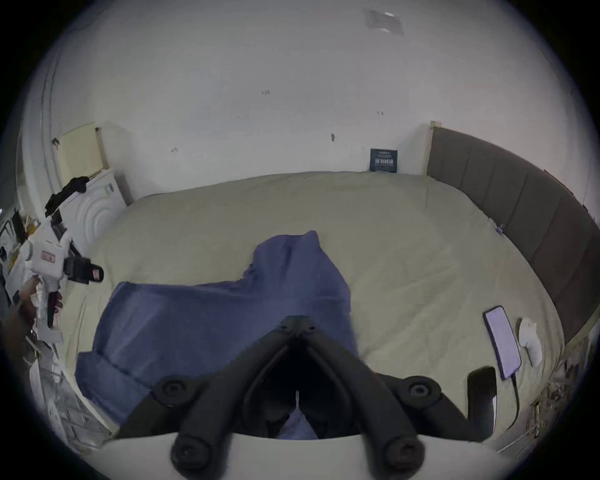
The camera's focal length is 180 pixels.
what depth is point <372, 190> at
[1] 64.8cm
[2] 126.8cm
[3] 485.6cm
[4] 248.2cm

[1] 64.8cm

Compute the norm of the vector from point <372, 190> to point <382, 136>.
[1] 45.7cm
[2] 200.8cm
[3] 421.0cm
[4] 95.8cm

[1] 45.7cm

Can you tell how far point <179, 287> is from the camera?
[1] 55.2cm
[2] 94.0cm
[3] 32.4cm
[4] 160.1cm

[3] 32.4cm

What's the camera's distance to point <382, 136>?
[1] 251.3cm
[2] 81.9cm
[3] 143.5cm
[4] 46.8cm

[2] 81.9cm

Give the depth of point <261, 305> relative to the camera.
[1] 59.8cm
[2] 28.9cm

[2] 28.9cm

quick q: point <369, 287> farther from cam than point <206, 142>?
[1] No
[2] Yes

[1] No

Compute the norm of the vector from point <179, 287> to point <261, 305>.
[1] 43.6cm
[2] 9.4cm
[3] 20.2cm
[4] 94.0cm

[3] 20.2cm

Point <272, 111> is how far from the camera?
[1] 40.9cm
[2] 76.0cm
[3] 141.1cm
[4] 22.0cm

[2] 76.0cm

